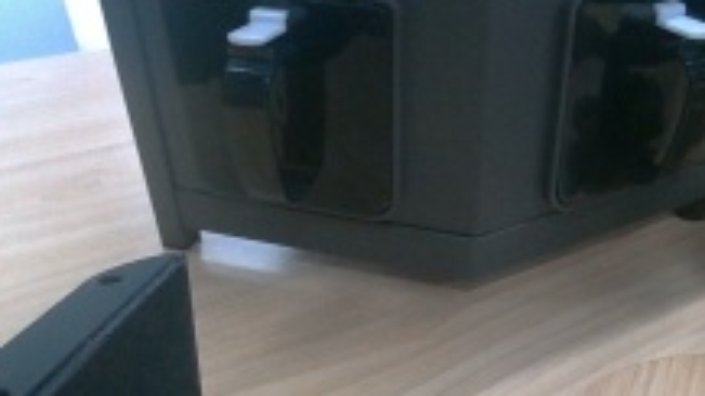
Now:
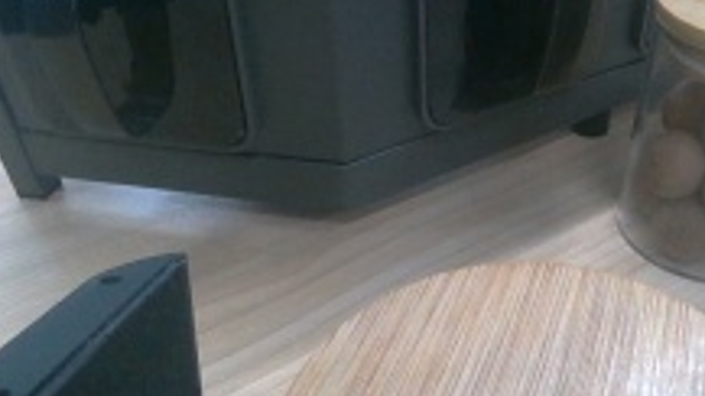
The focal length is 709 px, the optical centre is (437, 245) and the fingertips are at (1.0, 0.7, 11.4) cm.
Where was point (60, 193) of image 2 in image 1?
[198, 245]
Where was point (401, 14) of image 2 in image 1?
[543, 108]
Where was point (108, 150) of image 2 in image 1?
[259, 211]
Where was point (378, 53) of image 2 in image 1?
[518, 139]
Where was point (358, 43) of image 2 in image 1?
[503, 130]
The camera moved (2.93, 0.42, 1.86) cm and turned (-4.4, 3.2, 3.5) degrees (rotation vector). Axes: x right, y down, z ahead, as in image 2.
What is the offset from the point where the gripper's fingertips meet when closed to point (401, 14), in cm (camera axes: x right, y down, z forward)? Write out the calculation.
Same point in image 1: (543, 108)
Lens distortion: small
Corrected for the turn = (543, 108) rotated by (4.4, -3.2, -3.5) degrees = (494, 47)
Disparity in x = 494 - 401 = 93 px
Pixels from centre = 494 - 437 = 57 px
Depth = (focal length · move right - pixels from centre · move ahead) / disparity = (709 · 2.93 - 57 · 1.86) / 93 = (2077.37 - 106.02) / 93 = 1971.35 / 93 = 21.2 cm
Right of the camera = (x - centre x) · depth / focal length = (401 - 437) · 21.2 / 709 = -1.1 cm
Down from the camera = (y - centre y) · depth / focal length = (14 - 245) · 21.2 / 709 = -6.9 cm
Offset = (right, down, depth) - fingertips = (-1.1, -6.9, 21.2) - (1.0, 0.7, 11.4) = (-2.1, -7.6, 9.8) cm
Is that point where the fingertips would close? no
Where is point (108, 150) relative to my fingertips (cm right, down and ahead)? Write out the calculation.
Same point in image 1: (259, 211)
Lens distortion: small
Corrected for the turn = (259, 211) rotated by (4.4, -3.2, -3.5) degrees = (212, 168)
Disparity in x = 212 - 108 = 104 px
Pixels from centre = 212 - 437 = -225 px
Depth = (focal length · move right - pixels from centre · move ahead) / disparity = (709 · 2.93 - (-225) · 1.86) / 104 = (2077.37 - (-418.5)) / 104 = 2495.87 / 104 = 24.0 cm
Right of the camera = (x - centre x) · depth / focal length = (108 - 437) · 24.0 / 709 = -11.1 cm
Down from the camera = (y - centre y) · depth / focal length = (150 - 245) · 24.0 / 709 = -3.2 cm
Offset = (right, down, depth) - fingertips = (-11.1, -3.2, 24.0) - (1.0, 0.7, 11.4) = (-12.1, -3.9, 12.6) cm
Is that point where the fingertips would close? no
